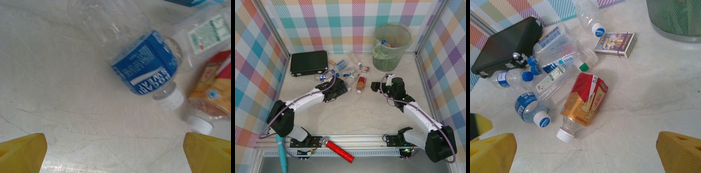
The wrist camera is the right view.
Prompt: how much to nudge the hand left or right for the small printed box at (616, 40)
[meters]
Response: Right 0.07 m

Prompt: Along the gripper's pointing direction, would the small printed box at (616, 40) lie beyond a 0.14 m advance? Reply YES or NO.
Response: YES

